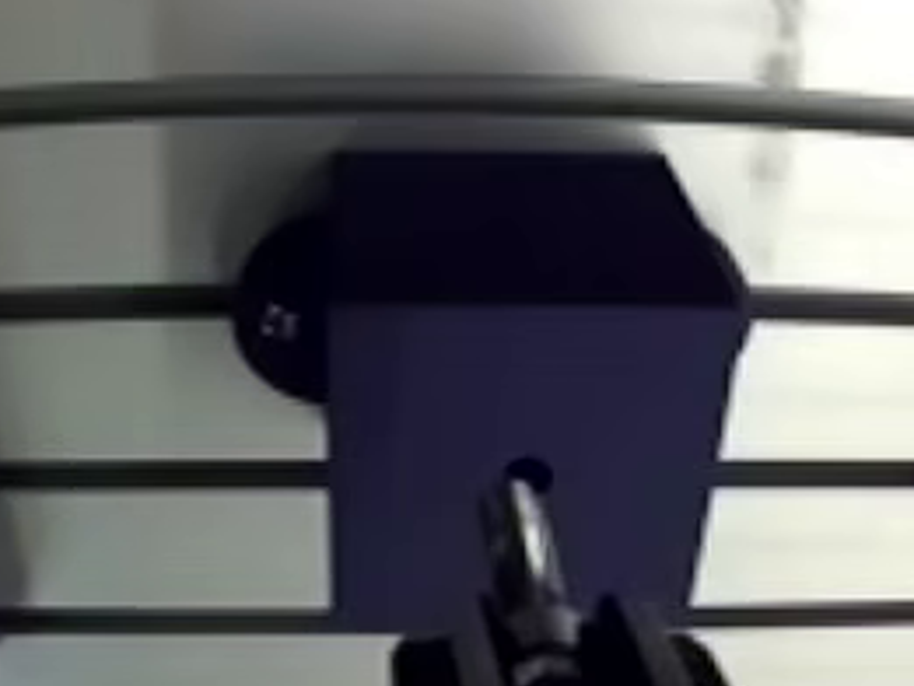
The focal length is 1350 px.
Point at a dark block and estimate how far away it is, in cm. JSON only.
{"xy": [541, 313], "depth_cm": 22.9}
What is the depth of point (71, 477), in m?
0.346
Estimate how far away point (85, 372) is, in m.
0.321
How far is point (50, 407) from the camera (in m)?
0.327
